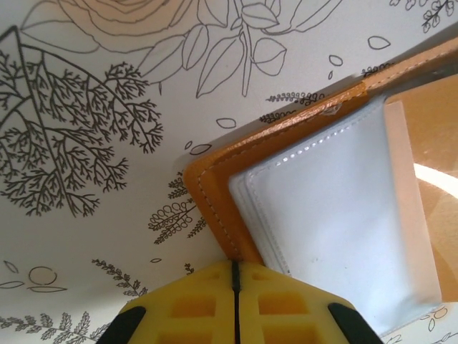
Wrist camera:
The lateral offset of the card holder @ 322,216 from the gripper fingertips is 27 millimeters right.
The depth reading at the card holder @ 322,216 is 89 millimeters.
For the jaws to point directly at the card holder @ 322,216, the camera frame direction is up.
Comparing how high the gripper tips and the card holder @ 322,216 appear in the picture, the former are lower.
